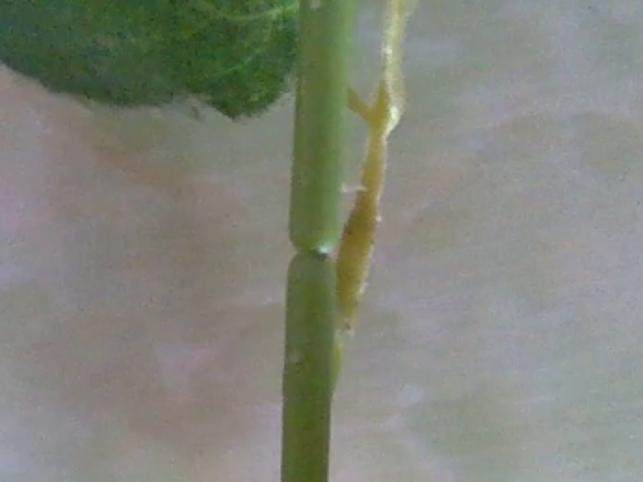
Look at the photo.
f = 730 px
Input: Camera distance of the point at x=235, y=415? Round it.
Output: 10 centimetres
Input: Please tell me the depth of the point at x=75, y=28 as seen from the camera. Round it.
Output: 9 centimetres
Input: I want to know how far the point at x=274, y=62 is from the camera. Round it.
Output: 9 centimetres
